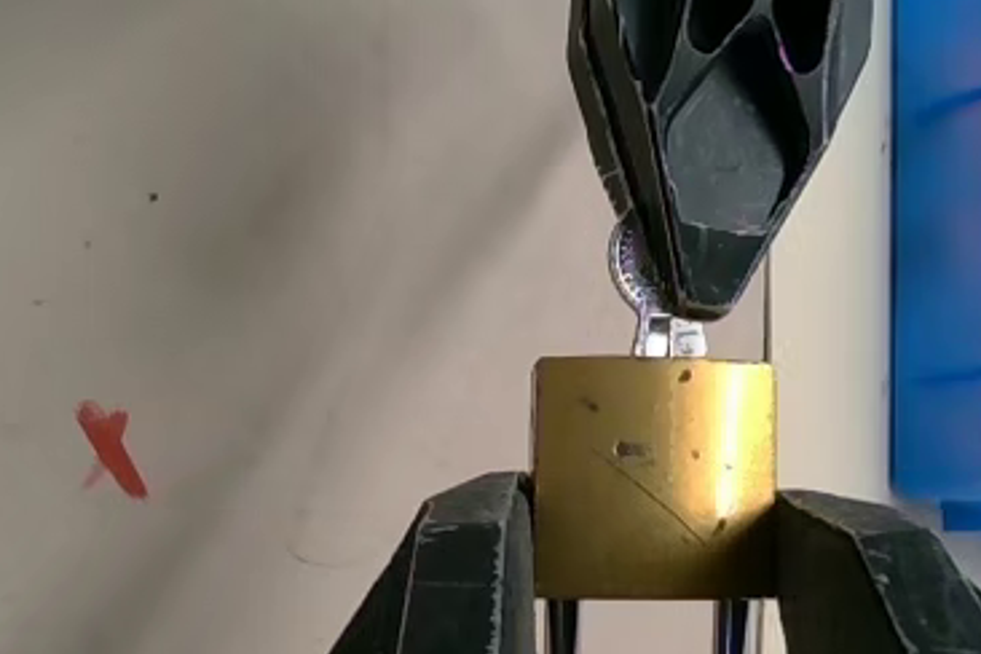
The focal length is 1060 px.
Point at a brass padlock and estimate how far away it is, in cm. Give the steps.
Location: (655, 451)
Opposite edges: (534, 478), (773, 478)
Apparent size = 773 - 534 = 239 px
Actual size ≈ 2.4 cm
Depth = focal length · actual size / apparent size = 1060 · 2.4 / 239 = 10.6 cm
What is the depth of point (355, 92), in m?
0.203
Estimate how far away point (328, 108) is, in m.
0.197
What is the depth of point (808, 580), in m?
0.096
